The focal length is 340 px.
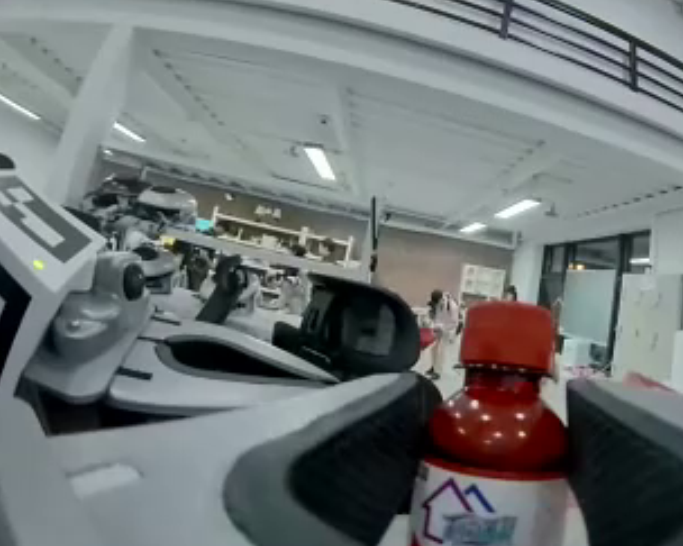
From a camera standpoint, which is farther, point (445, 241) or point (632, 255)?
point (445, 241)

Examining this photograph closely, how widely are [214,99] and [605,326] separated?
6.190 meters

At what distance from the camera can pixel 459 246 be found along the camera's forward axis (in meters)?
6.801

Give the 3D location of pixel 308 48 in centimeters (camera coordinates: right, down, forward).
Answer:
(-30.3, -139.7, 198.9)

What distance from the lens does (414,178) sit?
180.29 inches

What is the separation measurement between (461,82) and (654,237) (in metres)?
3.268

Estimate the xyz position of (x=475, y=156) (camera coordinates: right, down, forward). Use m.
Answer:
(1.388, -1.266, 3.333)

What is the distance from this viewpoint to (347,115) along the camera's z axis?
3126 millimetres

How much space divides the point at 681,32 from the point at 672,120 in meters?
1.825

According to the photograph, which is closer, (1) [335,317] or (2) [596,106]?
(1) [335,317]

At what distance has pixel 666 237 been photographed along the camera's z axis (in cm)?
269.1

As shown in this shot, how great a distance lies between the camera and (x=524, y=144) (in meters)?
2.716

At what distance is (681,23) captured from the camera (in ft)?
5.965

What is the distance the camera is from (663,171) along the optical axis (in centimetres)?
181.8

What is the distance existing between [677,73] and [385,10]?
299.4 centimetres

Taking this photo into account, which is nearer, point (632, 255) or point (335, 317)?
point (335, 317)

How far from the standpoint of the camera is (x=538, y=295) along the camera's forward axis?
5.799m

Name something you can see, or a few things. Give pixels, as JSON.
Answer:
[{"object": "small bottle", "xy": [484, 522]}]
